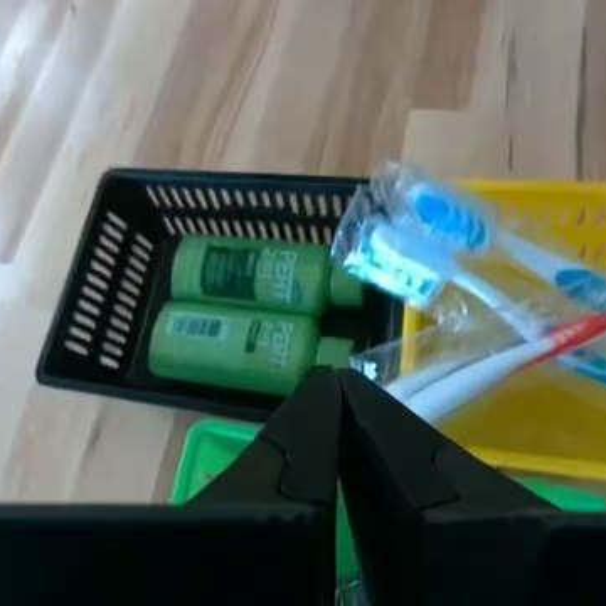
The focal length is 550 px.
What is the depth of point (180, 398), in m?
0.234
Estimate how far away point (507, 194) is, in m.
0.224
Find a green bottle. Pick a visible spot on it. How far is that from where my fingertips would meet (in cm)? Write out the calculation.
Where the fingertips would meet: at (335, 402), depth ≈ 11.0 cm
Green bottle: at (234, 347), depth ≈ 25.5 cm
Ahead = object depth - fingertip depth = 25.5 - 11.0 = 14.5 cm
Right of the fingertips ≈ -3.3 cm
Down from the fingertips ≈ 0.0 cm
Distance = √(ahead² + right² + down²) = √(14.5² + (-3.3)² + 0.0²) = 14.9 cm
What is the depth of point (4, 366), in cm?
31.1
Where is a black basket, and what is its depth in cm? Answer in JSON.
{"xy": [155, 204], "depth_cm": 28.7}
